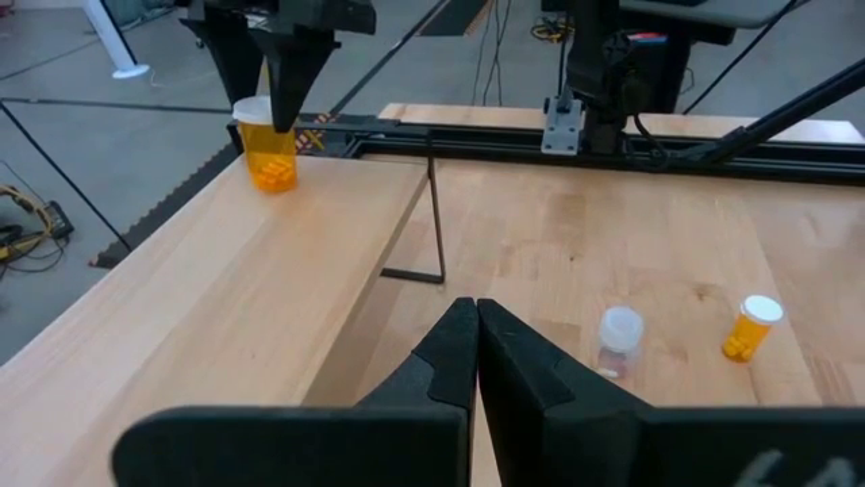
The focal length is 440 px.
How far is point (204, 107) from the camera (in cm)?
296.6
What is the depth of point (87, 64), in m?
3.852
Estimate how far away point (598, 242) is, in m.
0.503
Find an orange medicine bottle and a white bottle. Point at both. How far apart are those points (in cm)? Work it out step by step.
Orange medicine bottle: pixel (761, 311), depth ≈ 34.2 cm
White bottle: pixel (619, 333), depth ≈ 34.9 cm
Offset across the image ≈ 11.1 cm
Depth offset = 34.9 - 34.2 = 0.7 cm
Distance = sqrt(offset across the image^2 + depth offset^2) = sqrt(11.1^2 + 0.7^2) = 11.1 cm
